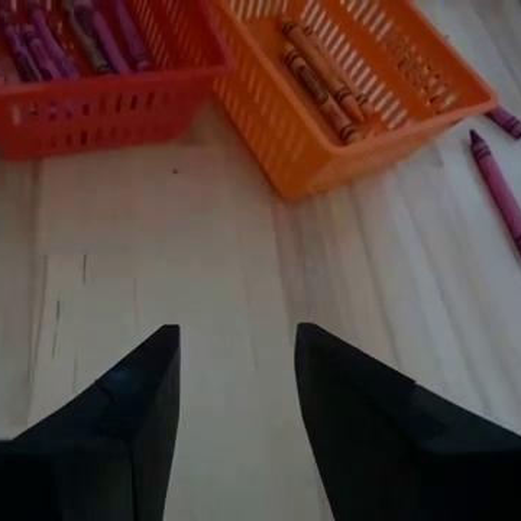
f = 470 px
L/R of the orange tray located at [426, 91] w.r.t. gripper = right
L/R of the brown-tipped crayon located at [320, 64] w.r.t. gripper = right
the brown-tipped crayon located at [320, 64] vertical displacement from fingertip boresight, wrist camera (inches; use signs: + is down) = -2.7
the brown-tipped crayon located at [320, 64] distance to camera (inches) = 11.4
